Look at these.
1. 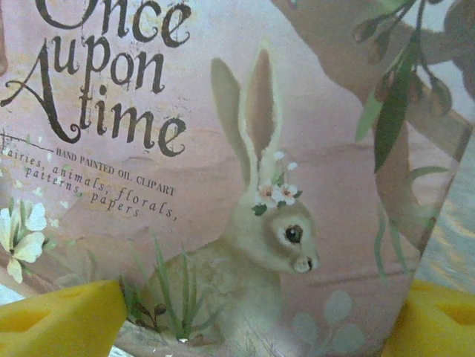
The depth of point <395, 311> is seven centimetres.
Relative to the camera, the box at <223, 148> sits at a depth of eight centimetres.
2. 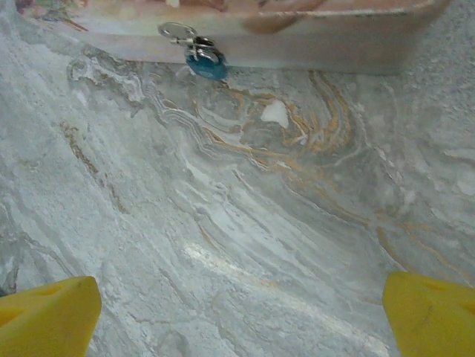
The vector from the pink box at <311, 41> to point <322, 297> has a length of seventeen centimetres.
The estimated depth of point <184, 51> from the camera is nineteen centimetres.
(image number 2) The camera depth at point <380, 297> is nineteen centimetres.
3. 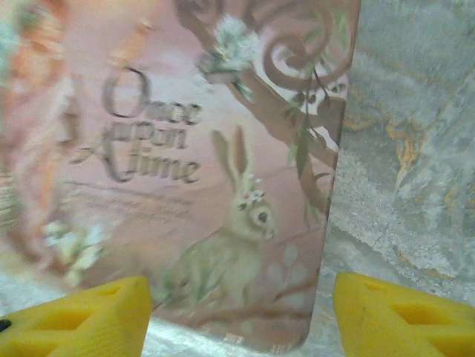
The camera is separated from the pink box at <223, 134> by fourteen centimetres.
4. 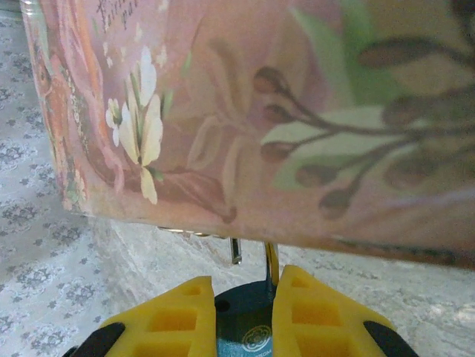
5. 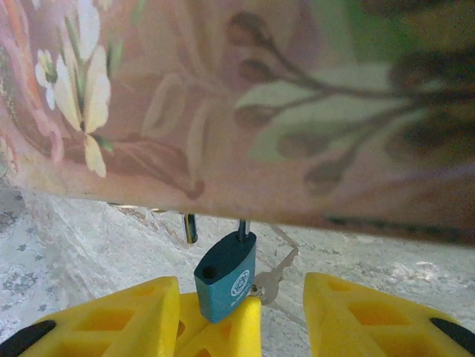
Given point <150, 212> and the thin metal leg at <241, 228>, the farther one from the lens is point <150, 212>.
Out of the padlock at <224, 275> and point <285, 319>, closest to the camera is the padlock at <224, 275>.
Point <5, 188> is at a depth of fifty-one centimetres.
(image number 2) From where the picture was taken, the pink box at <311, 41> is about fourteen centimetres away.
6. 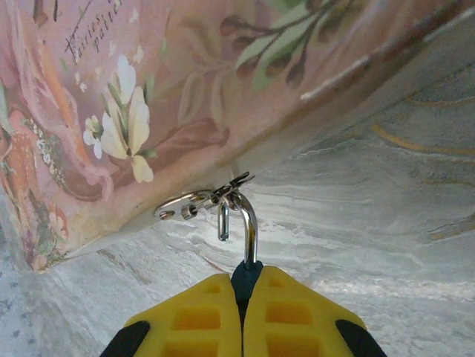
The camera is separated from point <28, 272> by forty-six centimetres.
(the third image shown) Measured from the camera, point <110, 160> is fifteen centimetres away.
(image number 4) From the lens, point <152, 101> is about seven centimetres away.
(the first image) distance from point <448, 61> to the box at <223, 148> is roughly five centimetres
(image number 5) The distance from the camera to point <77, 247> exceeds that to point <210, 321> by twenty-five centimetres.
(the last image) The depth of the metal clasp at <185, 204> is nine centimetres.
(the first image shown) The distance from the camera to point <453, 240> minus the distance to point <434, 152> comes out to seven centimetres.
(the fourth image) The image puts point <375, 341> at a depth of six centimetres.
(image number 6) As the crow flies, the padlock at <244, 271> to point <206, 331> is three centimetres.
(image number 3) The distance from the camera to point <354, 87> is twenty-one centimetres.
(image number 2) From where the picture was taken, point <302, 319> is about twenty-one centimetres away.
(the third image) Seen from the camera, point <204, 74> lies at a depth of fourteen centimetres.
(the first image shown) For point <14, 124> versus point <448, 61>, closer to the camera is point <448, 61>.
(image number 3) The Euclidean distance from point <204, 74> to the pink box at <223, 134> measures three centimetres.
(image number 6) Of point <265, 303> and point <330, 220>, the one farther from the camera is point <330, 220>.
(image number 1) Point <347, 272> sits seven centimetres from the camera.
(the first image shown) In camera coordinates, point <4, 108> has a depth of ten centimetres.
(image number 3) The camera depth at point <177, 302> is fourteen centimetres.
